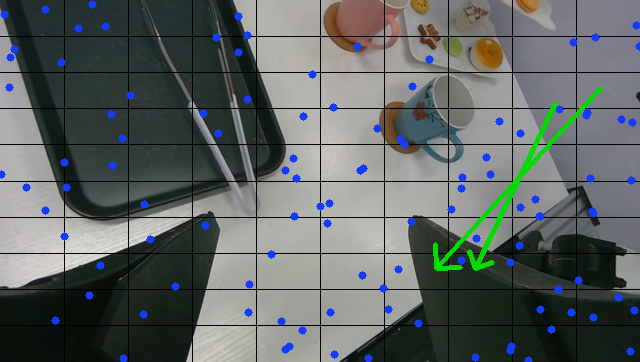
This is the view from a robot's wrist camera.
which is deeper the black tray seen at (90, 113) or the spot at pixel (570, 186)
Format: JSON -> {"answer": "spot at pixel (570, 186)"}
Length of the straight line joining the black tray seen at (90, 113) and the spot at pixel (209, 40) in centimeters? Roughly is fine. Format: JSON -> {"answer_cm": 17}
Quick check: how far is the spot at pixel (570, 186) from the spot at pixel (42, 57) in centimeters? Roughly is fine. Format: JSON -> {"answer_cm": 95}
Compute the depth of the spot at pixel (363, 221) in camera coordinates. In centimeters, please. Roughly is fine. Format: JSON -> {"answer_cm": 47}
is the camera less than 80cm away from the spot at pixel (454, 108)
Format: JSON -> {"answer": true}
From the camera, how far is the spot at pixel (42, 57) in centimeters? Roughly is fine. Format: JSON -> {"answer_cm": 35}
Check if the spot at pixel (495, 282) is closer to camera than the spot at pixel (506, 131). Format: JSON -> {"answer": true}
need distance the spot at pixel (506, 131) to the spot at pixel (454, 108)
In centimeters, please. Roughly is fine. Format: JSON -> {"answer_cm": 25}
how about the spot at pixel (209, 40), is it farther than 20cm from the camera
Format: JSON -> {"answer": true}
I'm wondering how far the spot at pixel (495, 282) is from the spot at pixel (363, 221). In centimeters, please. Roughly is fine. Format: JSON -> {"answer_cm": 40}
